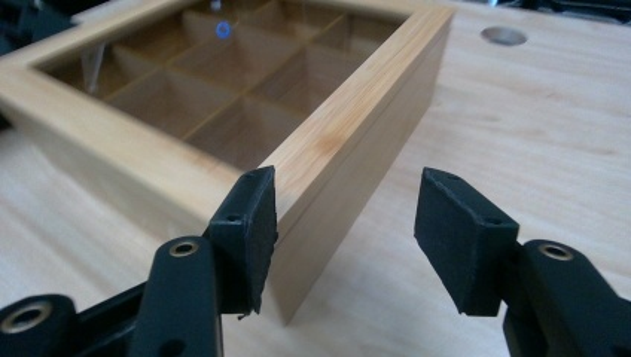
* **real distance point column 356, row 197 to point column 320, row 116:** 2.4 inches.
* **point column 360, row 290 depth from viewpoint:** 7.3 inches.
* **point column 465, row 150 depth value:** 10.1 inches.
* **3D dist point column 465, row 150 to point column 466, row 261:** 8.0 inches.
